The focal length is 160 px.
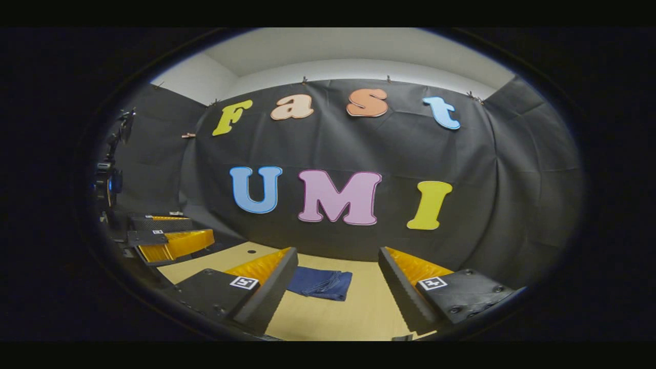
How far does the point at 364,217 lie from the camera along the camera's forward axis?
62.9 cm

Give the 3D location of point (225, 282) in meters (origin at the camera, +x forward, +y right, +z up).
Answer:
(0.061, -0.062, -0.058)

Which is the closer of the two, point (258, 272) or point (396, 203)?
point (258, 272)

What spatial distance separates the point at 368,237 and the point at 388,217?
136mm

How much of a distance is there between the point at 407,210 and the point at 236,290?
65.1 cm

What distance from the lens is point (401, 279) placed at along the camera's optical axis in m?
0.083

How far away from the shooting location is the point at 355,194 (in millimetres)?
611

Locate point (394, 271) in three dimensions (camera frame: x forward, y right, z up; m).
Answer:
(0.097, 0.051, -0.065)

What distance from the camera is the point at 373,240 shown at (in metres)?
0.656

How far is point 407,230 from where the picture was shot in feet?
2.001

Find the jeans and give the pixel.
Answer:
(320, 283)

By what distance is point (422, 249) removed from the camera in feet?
2.020

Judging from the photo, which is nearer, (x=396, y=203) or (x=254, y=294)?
(x=254, y=294)

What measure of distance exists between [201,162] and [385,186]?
42.68 inches

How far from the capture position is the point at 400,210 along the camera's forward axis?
59.0 cm

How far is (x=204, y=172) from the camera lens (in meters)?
0.733

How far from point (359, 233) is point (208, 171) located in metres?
0.985
